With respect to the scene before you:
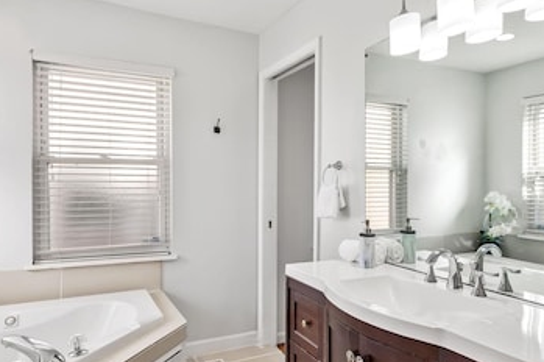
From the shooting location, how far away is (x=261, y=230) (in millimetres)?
3423

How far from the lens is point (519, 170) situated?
143 centimetres

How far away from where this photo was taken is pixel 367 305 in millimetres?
1297

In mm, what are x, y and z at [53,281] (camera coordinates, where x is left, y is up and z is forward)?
(1468, -680, 2836)

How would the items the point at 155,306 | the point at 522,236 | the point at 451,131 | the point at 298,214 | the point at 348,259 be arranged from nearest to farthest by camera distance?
the point at 522,236
the point at 451,131
the point at 348,259
the point at 155,306
the point at 298,214

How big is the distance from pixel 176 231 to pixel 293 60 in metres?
1.57

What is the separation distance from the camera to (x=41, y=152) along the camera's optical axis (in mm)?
2844

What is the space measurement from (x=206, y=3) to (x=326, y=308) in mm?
2313

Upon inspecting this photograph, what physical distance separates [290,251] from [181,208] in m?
1.05

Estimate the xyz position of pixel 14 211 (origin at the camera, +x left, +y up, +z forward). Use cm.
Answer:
(167, -20, 274)

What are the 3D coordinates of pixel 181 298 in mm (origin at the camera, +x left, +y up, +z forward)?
(693, -913, 3207)

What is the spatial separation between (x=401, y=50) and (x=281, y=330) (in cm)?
258

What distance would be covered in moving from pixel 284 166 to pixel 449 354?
8.42ft

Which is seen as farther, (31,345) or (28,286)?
(28,286)

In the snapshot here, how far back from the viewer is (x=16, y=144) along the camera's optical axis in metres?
2.74

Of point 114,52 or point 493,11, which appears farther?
point 114,52

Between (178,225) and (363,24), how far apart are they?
6.54ft

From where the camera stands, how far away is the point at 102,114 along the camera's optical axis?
9.84 ft

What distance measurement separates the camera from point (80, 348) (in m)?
1.98

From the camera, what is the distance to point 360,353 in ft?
4.40

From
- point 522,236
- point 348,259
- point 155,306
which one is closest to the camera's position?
point 522,236

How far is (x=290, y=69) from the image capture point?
3105 millimetres
